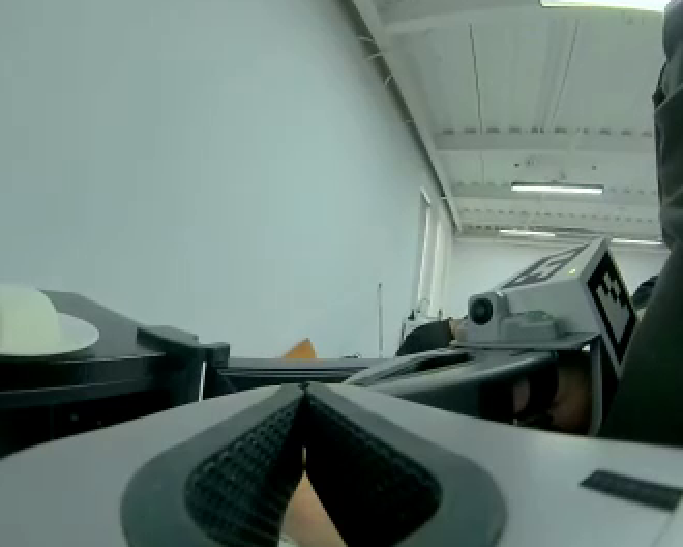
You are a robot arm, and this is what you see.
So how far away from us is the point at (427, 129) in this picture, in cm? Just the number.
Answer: 301.3
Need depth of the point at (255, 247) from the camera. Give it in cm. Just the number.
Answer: 112.5
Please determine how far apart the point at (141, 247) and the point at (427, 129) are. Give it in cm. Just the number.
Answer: 306.6
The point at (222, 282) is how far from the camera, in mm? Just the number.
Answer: 994
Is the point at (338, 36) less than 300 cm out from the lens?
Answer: Yep.
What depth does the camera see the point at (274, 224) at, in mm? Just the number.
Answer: 1215
